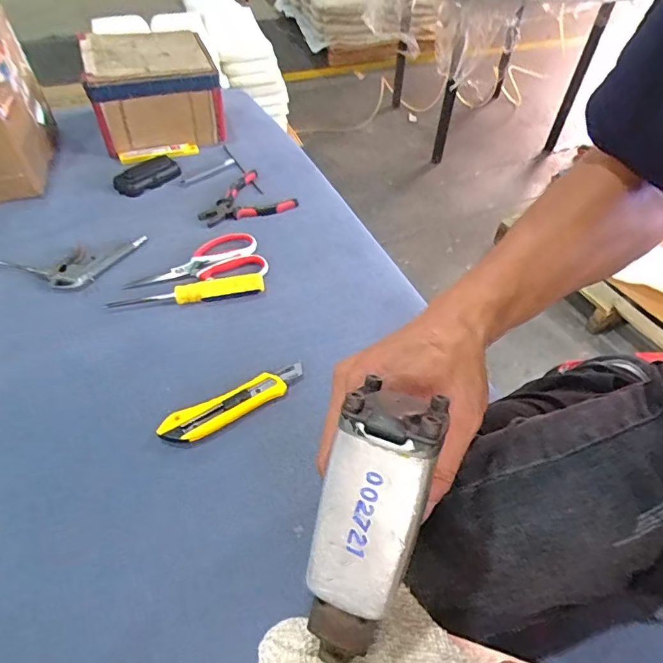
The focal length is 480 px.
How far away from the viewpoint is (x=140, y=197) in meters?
0.779

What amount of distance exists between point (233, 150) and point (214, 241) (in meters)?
0.285

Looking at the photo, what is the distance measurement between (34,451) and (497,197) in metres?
2.052

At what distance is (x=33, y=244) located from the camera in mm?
703

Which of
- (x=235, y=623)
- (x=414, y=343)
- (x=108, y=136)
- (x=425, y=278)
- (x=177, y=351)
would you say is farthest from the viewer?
(x=425, y=278)

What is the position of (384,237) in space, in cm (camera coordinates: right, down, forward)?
(21.9, -38.9, 198.9)

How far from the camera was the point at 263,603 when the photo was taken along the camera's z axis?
406 millimetres

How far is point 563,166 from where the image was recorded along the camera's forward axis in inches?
92.01

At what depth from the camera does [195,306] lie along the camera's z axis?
24.69 inches

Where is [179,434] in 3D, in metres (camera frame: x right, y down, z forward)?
(-0.159, 0.108, 0.499)

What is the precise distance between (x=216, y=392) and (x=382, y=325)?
23.5 cm

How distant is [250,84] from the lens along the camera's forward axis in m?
1.988

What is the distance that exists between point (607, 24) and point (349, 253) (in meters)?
2.070

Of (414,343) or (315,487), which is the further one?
(315,487)

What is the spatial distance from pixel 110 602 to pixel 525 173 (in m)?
2.405

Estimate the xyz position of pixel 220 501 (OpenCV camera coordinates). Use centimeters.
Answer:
(-10.6, 16.3, 45.9)

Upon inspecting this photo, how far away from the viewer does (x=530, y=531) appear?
0.336m

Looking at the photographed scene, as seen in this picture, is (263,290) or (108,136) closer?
(263,290)

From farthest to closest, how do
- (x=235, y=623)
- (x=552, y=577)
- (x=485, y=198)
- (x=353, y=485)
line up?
(x=485, y=198)
(x=235, y=623)
(x=552, y=577)
(x=353, y=485)

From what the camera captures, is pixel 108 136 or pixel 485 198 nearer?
pixel 108 136

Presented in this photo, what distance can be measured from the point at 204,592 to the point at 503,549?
249 millimetres

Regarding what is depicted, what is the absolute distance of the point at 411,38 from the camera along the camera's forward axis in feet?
7.124

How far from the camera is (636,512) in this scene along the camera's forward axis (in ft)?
1.120
